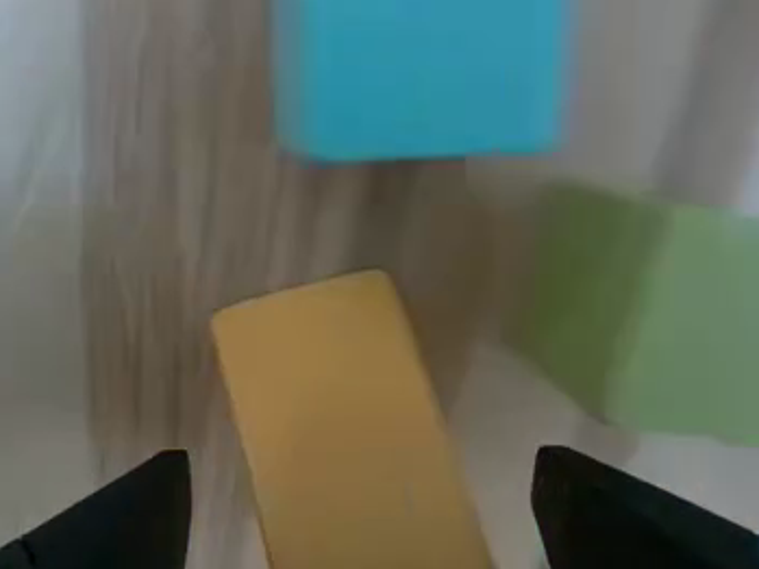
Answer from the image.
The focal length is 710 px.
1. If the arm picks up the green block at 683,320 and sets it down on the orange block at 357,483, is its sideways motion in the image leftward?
yes
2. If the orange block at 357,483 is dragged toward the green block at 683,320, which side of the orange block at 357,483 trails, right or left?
left
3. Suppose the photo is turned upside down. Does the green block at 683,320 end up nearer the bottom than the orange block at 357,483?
yes
